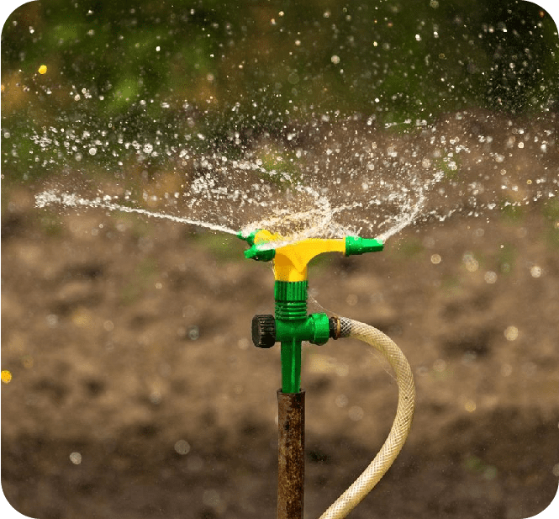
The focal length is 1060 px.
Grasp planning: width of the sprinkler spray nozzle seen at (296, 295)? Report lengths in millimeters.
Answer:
roughly 149 mm
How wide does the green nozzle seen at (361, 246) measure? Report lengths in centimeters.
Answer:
roughly 1.5 cm
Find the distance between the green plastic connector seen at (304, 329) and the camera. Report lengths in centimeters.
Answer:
roughly 103.9 cm
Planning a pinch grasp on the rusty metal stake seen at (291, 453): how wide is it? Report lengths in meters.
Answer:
roughly 0.023 m
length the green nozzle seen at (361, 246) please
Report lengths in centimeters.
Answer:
roughly 3.8 cm
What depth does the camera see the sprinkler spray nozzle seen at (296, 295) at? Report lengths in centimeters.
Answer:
roughly 103.1 cm
